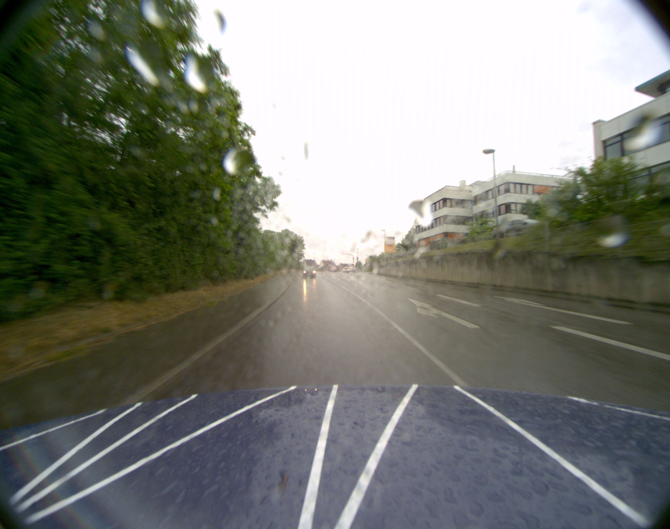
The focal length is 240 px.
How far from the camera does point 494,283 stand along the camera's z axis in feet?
43.6

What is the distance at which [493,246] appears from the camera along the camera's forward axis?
16.2m

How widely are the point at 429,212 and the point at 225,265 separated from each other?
44897 mm

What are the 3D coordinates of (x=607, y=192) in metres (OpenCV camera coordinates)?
(12.03, -3.34, 10.45)

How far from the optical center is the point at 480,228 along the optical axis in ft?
123

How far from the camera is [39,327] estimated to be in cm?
434

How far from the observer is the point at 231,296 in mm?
11632

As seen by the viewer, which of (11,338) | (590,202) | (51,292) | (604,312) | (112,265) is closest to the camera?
(11,338)

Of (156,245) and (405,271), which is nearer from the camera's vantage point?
(156,245)

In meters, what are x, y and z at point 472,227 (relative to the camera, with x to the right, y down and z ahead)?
(25.44, -7.30, 44.00)

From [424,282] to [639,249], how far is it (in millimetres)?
12389

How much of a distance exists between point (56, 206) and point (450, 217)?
53.7 metres

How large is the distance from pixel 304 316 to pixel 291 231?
167 ft

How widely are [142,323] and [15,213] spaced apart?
3116mm

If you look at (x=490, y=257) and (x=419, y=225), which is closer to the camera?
(x=490, y=257)

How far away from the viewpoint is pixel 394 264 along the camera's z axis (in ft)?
111

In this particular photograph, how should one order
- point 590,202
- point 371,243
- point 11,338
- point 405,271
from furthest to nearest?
point 371,243 → point 405,271 → point 590,202 → point 11,338

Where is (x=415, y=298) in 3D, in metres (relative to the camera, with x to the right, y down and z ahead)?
(3.67, 1.48, 10.94)

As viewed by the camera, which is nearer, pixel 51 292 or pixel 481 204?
pixel 51 292

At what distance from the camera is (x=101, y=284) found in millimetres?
5616

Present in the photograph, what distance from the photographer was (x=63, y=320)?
15.7ft

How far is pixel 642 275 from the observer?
6.90 metres

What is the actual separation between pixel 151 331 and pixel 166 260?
9.04ft
